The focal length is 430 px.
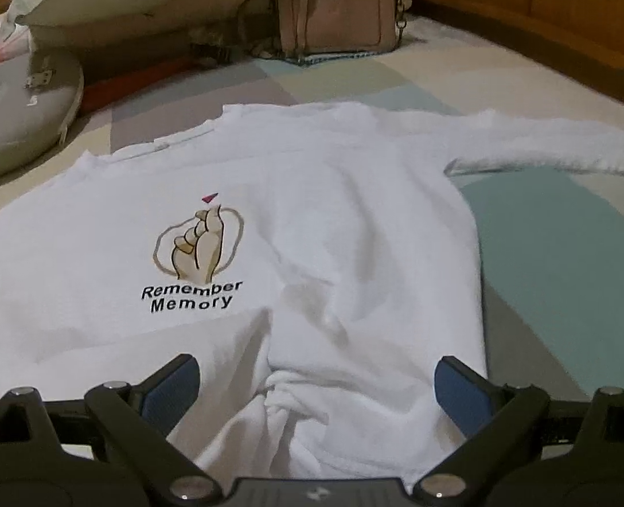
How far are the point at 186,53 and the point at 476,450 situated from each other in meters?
0.79

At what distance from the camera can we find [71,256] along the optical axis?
1.083 ft

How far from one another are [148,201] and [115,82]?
0.40 metres

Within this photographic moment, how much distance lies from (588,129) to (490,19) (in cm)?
42.9

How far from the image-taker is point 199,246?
32.1cm

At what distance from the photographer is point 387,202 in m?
0.34

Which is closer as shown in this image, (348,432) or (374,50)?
(348,432)

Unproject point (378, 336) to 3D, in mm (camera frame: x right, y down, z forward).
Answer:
(38, 47, 238)

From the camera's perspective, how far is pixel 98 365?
0.20 meters

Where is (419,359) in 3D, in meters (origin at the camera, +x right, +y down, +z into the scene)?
(0.058, 0.057, 0.220)

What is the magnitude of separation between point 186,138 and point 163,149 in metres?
0.03

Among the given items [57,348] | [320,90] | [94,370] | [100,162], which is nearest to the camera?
[94,370]

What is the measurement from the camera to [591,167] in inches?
15.00

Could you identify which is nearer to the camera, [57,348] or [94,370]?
[94,370]

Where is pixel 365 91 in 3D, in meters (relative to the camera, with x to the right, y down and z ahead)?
(0.071, -0.217, 0.543)

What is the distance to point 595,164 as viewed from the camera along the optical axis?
0.38 m

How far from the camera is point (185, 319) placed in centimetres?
26.9

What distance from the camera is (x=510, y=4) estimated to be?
2.252ft

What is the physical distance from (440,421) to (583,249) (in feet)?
0.73

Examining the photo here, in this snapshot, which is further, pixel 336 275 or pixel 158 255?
pixel 158 255

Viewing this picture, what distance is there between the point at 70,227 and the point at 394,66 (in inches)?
20.25

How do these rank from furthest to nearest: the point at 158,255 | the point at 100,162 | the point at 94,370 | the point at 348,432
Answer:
the point at 100,162
the point at 158,255
the point at 94,370
the point at 348,432

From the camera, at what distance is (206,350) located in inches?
7.42
